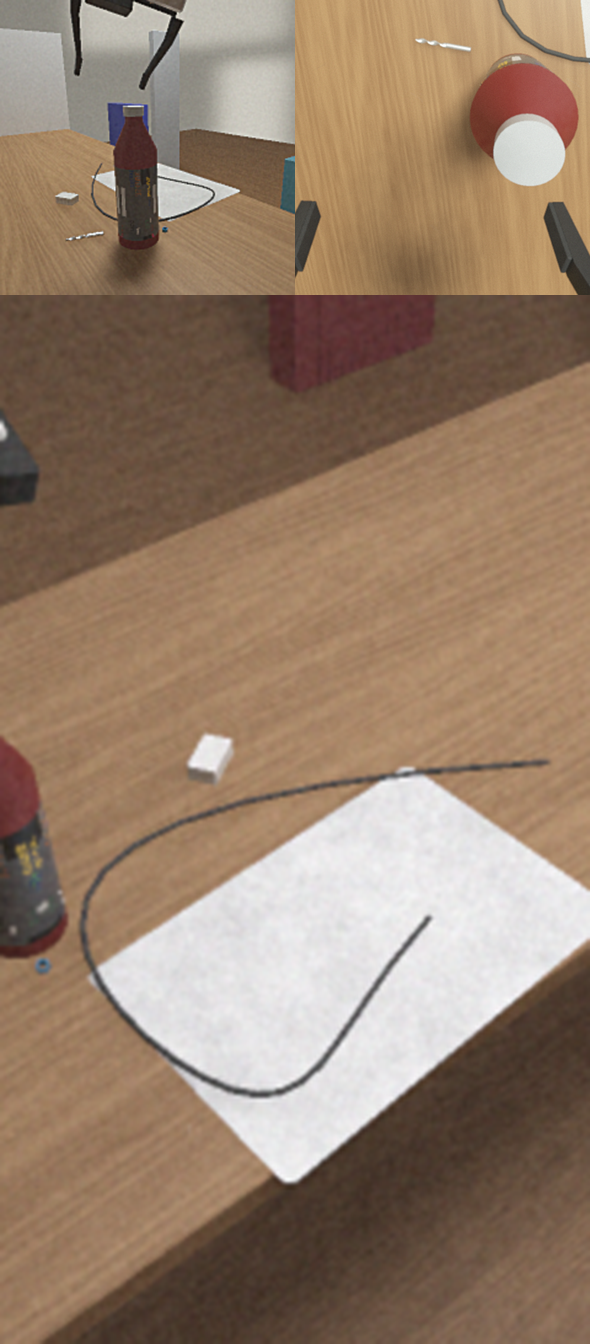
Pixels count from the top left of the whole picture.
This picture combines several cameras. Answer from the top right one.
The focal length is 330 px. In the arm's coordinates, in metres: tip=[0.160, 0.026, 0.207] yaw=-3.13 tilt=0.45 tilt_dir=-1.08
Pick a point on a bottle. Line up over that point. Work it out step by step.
Bottle: pixel (524, 135)
Spot straight below the gripper: (481, 94)
Error right in the image ≈ 0.033 m
Error up in the image ≈ 0.021 m (as if seen from straight overhead; perspective puts the point's pixel below the landing spot)
Image right, in the arm's axes = (cos(yaw), sin(yaw)) = (cos(-3.13), sin(-3.13)) = (-1.000, -0.012)
Image up, in the arm's axes = (-sin(yaw), cos(yaw)) = (0.012, -1.000)
Move = error right × image right + error up × image up = 0.033 × (-1.000, -0.012) + 0.021 × (0.012, -1.000) = (-0.033, -0.021) m
Target = tip + move = (0.160, 0.026) + (-0.033, -0.021) = (0.127, 0.005) m
Distance to move = √((-0.033)² + (-0.021)²) = 0.039 m
Already lined up (within 0.02 m)? 0.039 ≥ 0.02, so no
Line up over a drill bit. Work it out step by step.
Drill bit: pixel (445, 44)
Spot straight below the gripper: (481, 94)
Error right in the image ≈ -0.039 m
Error up in the image ≈ 0.052 m
Image right, in the arm's axes = (cos(yaw), sin(yaw)) = (cos(-3.13), sin(-3.13)) = (-1.000, -0.012)
Image up, in the arm's axes = (-sin(yaw), cos(yaw)) = (0.012, -1.000)
Move = error right × image right + error up × image up = -0.039 × (-1.000, -0.012) + 0.052 × (0.012, -1.000) = (0.040, -0.052) m
Target = tip + move = (0.160, 0.026) + (0.040, -0.052) = (0.200, -0.026) m
Distance to move = √(0.040² + (-0.052)²) = 0.066 m
Already lined up (within 0.02 m)? 0.066 ≥ 0.02, so no
